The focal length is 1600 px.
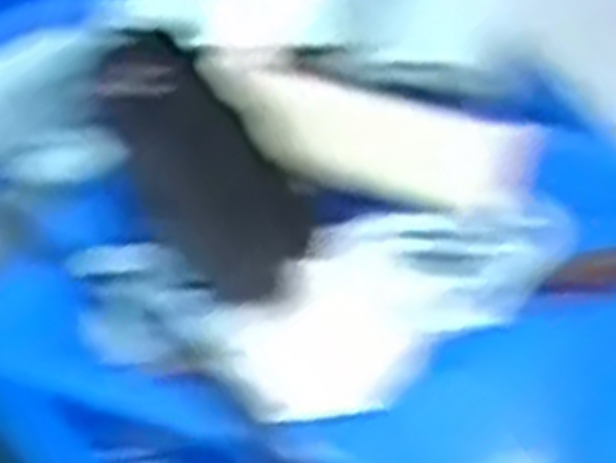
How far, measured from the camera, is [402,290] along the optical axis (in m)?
0.531

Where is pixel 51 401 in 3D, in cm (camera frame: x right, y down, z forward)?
(-7.9, 5.2, 49.0)

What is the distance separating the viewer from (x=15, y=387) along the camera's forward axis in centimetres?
49.6

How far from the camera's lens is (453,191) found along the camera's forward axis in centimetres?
56.7

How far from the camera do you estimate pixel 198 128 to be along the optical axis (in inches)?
22.09

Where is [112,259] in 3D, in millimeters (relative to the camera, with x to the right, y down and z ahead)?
(-66, 9, 540)

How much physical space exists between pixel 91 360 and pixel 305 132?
0.436 feet

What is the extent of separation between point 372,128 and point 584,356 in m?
0.113

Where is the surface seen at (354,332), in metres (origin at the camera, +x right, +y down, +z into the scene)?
(0.015, 0.033, 0.522)

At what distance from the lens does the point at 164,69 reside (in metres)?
0.560

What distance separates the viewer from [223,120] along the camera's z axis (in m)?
0.558

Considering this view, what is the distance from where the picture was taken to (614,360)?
521 millimetres

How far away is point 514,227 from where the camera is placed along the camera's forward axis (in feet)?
1.791

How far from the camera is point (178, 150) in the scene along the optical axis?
0.564 meters

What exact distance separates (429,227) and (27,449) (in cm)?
15.4
